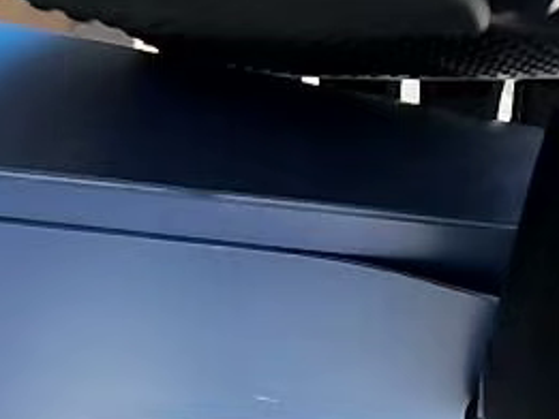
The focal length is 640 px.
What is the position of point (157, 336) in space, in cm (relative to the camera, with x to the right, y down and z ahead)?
(-2.0, 2.2, 11.3)

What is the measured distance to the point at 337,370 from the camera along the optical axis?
4.29 inches

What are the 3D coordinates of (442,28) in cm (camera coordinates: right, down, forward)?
(1.7, -1.9, 6.6)

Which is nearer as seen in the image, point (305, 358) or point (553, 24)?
point (553, 24)

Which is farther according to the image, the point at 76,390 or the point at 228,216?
the point at 76,390

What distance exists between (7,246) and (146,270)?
0.064 ft

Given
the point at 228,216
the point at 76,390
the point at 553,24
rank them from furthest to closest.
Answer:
1. the point at 76,390
2. the point at 228,216
3. the point at 553,24

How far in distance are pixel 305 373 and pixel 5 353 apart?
0.173ft

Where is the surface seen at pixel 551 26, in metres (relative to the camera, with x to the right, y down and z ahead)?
(0.030, -0.021, 0.069)

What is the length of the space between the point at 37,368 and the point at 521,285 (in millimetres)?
93

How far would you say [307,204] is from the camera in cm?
9.0

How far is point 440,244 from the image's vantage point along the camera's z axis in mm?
87

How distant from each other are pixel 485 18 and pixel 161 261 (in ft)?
0.197

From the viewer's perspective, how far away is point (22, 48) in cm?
11.6

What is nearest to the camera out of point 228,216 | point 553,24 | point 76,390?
point 553,24

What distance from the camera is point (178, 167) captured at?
9.5 cm

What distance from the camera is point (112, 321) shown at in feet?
0.369

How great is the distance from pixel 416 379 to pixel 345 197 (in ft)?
0.121

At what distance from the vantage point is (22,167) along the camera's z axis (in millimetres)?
95

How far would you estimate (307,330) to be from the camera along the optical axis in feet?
0.342

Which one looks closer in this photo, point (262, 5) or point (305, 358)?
point (262, 5)

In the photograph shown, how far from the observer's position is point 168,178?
9.4 centimetres

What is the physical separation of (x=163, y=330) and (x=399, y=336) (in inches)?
1.56
